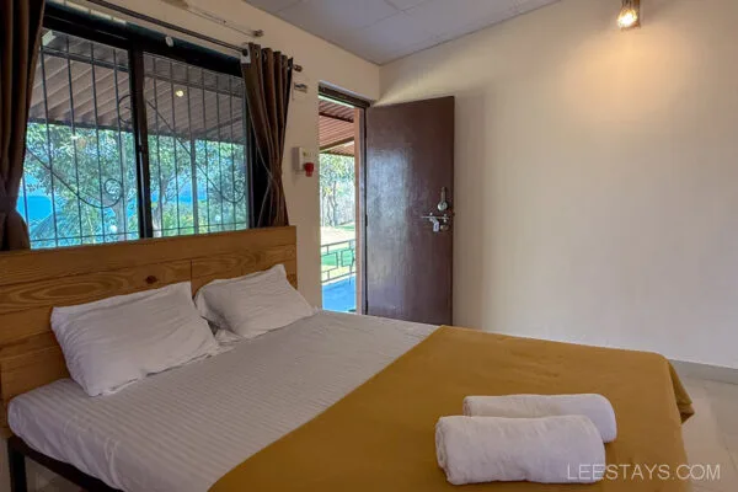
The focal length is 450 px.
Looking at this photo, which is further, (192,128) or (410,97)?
(410,97)

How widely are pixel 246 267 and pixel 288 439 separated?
1.49 meters

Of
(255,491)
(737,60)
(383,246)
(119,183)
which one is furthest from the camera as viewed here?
(383,246)

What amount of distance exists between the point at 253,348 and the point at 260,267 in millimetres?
750

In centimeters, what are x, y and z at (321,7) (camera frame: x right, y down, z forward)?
(-30, -149, 284)

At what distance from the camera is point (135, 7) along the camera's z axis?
2.15 m

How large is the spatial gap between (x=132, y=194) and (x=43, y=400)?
3.56 ft

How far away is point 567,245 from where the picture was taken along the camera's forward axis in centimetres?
341

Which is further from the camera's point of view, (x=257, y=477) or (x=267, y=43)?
(x=267, y=43)

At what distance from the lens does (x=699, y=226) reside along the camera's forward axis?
116 inches

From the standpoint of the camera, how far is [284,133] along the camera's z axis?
298 centimetres

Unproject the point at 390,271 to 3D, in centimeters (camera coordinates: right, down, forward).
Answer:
(20, 23, 411)

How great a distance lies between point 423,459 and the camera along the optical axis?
1173 millimetres

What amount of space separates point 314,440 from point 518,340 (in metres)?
1.22

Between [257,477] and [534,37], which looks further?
[534,37]

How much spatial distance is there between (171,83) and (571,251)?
2.91m

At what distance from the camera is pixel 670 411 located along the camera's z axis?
1407mm

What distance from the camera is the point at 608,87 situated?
3146 mm

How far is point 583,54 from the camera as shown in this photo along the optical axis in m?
3.22

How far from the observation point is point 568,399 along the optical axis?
1.31 metres

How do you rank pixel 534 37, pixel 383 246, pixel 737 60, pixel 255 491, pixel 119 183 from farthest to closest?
1. pixel 383 246
2. pixel 534 37
3. pixel 737 60
4. pixel 119 183
5. pixel 255 491

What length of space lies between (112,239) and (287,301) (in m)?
0.93

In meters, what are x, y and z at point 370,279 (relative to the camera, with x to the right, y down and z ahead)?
(0.02, 0.32, 4.24)
